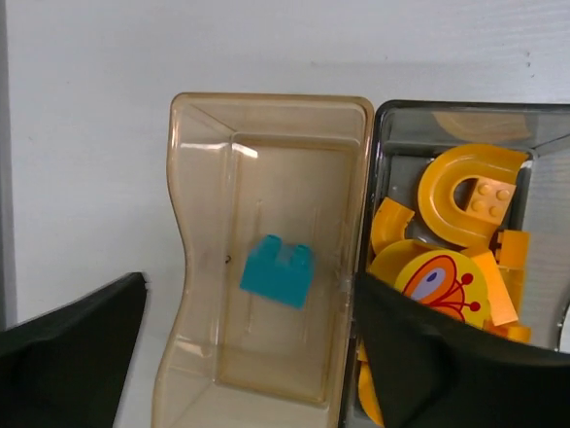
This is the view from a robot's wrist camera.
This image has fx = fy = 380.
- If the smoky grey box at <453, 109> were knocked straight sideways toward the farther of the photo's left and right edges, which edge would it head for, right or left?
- Left
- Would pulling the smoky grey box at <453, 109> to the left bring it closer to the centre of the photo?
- Yes
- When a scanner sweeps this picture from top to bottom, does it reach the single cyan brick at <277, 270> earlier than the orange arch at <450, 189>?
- No
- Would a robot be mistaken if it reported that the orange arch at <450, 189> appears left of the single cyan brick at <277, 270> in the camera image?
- Yes
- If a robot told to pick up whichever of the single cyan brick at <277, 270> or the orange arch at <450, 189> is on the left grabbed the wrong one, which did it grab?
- The orange arch
